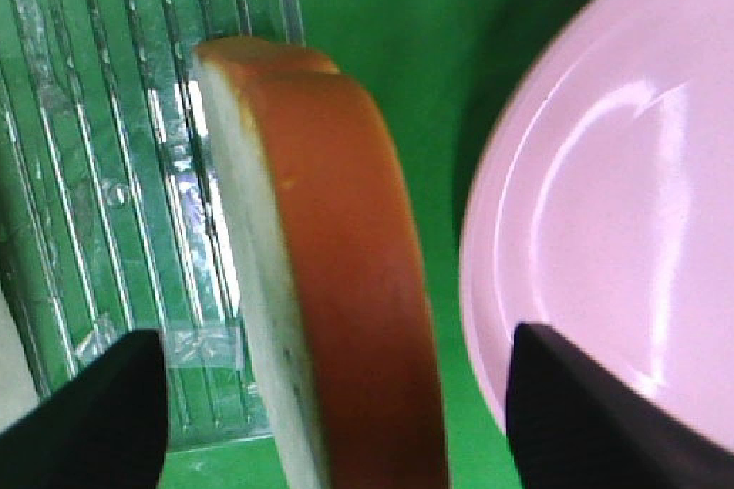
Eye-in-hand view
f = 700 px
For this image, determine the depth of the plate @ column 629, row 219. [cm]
22.6 centimetres
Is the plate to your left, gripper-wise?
No
